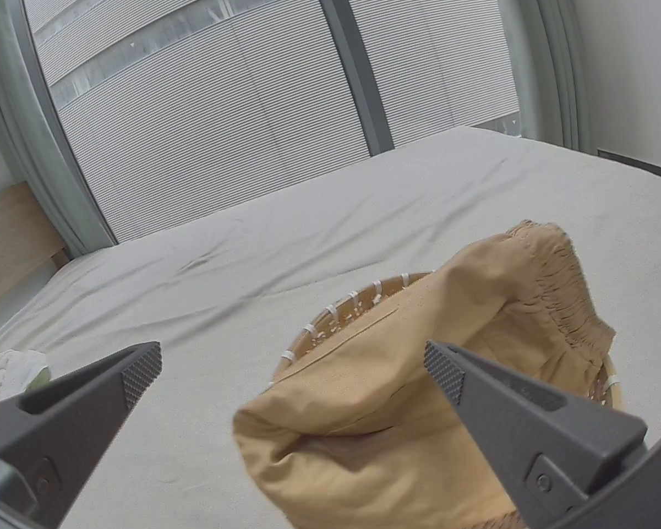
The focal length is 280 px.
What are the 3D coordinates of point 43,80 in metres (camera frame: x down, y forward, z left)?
(-0.820, 0.753, 1.385)

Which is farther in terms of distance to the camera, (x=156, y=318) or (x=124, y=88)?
(x=124, y=88)

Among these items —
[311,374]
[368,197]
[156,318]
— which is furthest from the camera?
[368,197]

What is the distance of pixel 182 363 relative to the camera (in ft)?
1.337

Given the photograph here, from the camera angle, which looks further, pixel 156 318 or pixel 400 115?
pixel 400 115

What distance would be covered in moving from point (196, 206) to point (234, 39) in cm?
76.0

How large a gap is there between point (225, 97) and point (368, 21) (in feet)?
2.187

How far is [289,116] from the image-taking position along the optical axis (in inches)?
42.60

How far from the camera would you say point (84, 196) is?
1002 millimetres

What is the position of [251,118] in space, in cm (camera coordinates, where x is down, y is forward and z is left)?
(-60.5, 105.7, 32.7)

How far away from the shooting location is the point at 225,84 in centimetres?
97.1

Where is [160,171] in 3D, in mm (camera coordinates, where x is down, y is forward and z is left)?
(-396, 1093, 762)

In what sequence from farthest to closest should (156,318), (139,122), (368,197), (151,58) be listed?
(139,122), (151,58), (368,197), (156,318)

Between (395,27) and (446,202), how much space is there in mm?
827

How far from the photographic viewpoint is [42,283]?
959 millimetres

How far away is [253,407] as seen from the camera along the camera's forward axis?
17.2cm

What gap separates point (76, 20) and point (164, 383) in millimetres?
1572

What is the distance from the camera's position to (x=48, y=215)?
95.8 cm

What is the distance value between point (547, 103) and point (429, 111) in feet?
1.837

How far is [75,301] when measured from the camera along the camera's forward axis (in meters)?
0.686

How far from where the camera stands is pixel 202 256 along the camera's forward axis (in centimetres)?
72.5

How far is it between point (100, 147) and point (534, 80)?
6.523ft
